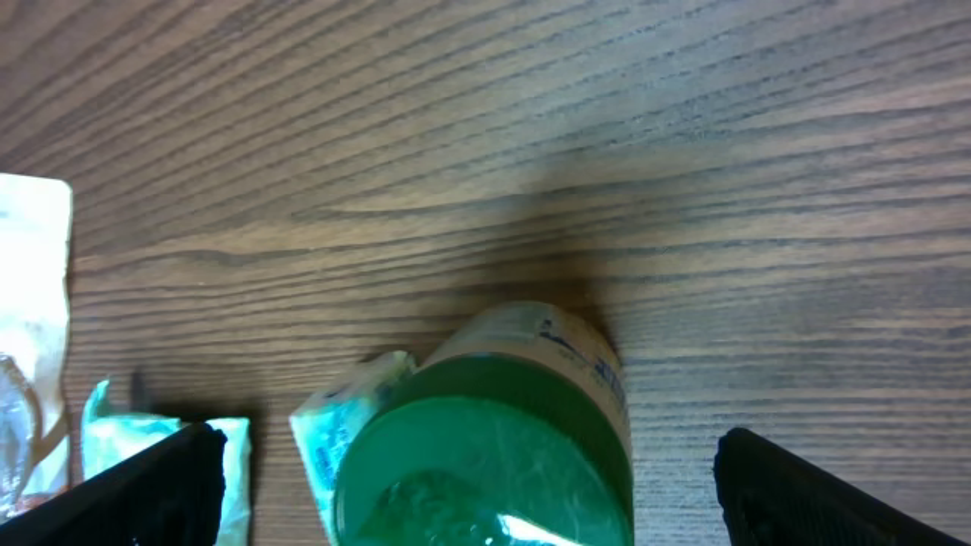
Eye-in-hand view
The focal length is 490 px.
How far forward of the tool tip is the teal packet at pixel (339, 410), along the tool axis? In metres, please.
Close to 0.042 m.
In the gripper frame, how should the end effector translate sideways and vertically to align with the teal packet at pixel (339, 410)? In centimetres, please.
To center the teal packet at pixel (339, 410) on the tool axis, the gripper moves 4.2 cm to the left and 2.6 cm down.
